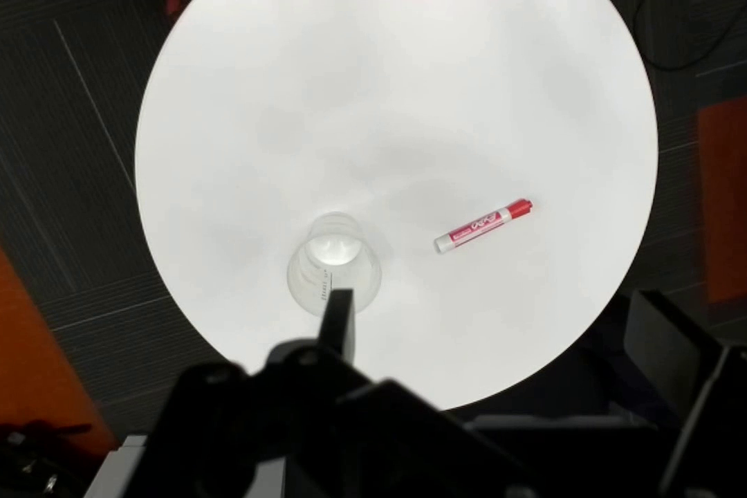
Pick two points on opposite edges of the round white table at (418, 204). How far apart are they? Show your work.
Real size ~ 59.4 cm
Opposite edges: (137, 204), (651, 204)
Apparent size = 651 - 137 = 514 px
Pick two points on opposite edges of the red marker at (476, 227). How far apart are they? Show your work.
Real size ~ 12.0 cm
Opposite edges: (435, 247), (531, 203)
Apparent size = sqrt((531 - 435)**2 + (247 - 203)**2) = 106 px
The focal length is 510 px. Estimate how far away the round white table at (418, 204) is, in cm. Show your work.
Distance = focal length * real size / apparent size = 510 * 59.4 / 514 = 58.9 cm
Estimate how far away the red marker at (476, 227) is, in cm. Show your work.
Distance = focal length * real size / apparent size = 510 * 12.0 / 106 = 57.7 cm
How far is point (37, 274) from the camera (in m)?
1.298
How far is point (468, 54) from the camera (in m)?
0.537
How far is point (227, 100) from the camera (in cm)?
52.7
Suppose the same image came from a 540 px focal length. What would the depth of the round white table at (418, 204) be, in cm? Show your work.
Distance = focal length * real size / apparent size = 540 * 59.4 / 514 = 62.4 cm
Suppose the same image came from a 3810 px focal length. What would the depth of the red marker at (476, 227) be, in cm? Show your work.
Distance = focal length * real size / apparent size = 3810 * 12.0 / 106 = 431.3 cm
